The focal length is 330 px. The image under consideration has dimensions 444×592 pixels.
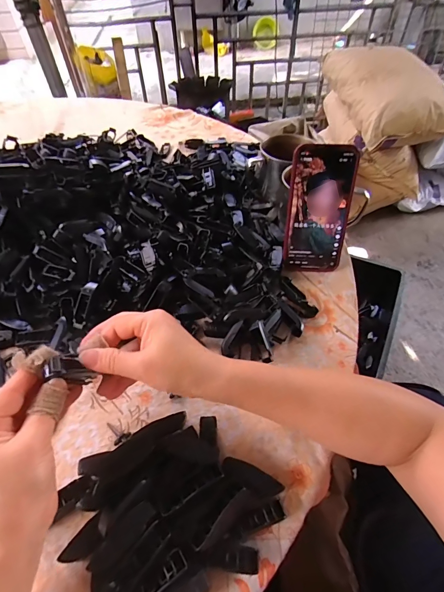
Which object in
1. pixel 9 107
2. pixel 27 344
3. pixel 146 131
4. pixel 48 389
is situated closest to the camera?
pixel 48 389

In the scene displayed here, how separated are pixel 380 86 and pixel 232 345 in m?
1.232

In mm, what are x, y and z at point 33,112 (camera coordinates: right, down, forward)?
(-442, -432, 780)

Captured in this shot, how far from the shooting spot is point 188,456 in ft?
0.924

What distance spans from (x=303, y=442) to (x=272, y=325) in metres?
0.133

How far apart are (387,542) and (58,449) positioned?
18.23 inches

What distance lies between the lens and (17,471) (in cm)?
21.8

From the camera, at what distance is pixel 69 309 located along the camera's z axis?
39.3cm

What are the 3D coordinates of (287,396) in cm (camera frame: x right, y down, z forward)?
(5.6, 8.6, 28.4)

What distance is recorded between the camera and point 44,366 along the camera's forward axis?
259mm

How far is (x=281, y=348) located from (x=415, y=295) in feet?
3.855

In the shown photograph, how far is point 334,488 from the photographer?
1.673ft

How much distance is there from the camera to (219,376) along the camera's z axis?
275 millimetres

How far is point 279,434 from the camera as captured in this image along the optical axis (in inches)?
12.87

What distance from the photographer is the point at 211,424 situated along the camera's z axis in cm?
31.8

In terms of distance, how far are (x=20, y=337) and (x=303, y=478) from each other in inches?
13.31

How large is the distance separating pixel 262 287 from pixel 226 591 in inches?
11.41

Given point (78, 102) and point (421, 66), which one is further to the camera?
point (421, 66)

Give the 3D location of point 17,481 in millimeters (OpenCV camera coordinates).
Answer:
(-133, 121, 215)

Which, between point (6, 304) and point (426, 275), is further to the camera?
point (426, 275)

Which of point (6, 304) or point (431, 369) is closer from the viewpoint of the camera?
point (6, 304)

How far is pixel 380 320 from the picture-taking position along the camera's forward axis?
1.022m

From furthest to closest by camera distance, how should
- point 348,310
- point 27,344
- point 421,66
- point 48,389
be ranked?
point 421,66
point 348,310
point 27,344
point 48,389
